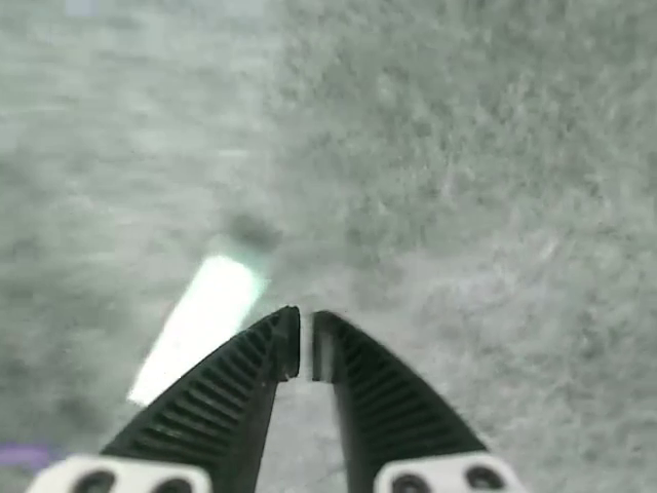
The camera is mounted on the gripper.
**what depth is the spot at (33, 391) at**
Close to 6.4 inches.

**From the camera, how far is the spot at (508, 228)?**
Depth: 5.3 inches.

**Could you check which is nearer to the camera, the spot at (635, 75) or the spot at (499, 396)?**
The spot at (635, 75), by the look of it.

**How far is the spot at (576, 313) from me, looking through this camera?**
The depth is 5.7 inches.

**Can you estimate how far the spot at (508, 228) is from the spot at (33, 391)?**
Approximately 6.6 inches.

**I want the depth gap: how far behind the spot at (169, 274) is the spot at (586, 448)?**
My estimate is 0.9 inches.

